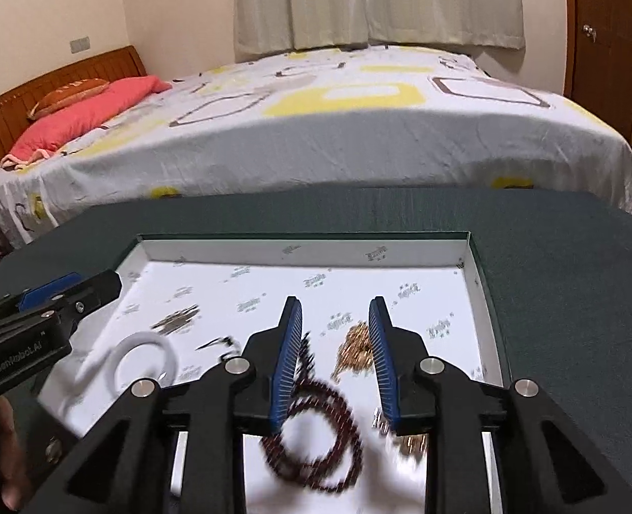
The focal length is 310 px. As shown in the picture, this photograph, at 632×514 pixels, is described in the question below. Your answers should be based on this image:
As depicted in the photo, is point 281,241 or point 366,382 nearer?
point 366,382

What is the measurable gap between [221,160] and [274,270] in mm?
270

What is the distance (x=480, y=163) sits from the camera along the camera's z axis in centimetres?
37.7

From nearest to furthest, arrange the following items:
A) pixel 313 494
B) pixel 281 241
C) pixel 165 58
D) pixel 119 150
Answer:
pixel 313 494 < pixel 281 241 < pixel 119 150 < pixel 165 58

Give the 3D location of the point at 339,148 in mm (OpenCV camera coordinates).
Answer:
(32, -149, 414)

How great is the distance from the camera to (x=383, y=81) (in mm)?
546

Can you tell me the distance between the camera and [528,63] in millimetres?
1253

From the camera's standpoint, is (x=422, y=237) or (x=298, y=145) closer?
(x=422, y=237)

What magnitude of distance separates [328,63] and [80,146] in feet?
2.879

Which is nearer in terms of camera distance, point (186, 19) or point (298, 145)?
point (298, 145)

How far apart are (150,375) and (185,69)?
6.943ft

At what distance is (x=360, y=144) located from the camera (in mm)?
405

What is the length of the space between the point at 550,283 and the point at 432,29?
63.24 inches

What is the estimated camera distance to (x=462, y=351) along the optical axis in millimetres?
188

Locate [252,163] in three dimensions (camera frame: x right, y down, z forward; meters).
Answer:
(-0.097, -0.138, 0.452)

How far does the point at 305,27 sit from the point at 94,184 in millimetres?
1408

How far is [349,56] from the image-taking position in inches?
45.39

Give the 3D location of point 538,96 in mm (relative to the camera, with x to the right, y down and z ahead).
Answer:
(439, -310, 446)

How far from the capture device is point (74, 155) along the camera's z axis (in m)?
0.617

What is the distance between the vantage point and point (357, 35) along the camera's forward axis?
1.344m

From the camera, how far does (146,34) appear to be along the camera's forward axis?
152.0 cm

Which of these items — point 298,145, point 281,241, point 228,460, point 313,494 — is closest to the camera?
point 228,460

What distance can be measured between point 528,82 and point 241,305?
6.553 feet
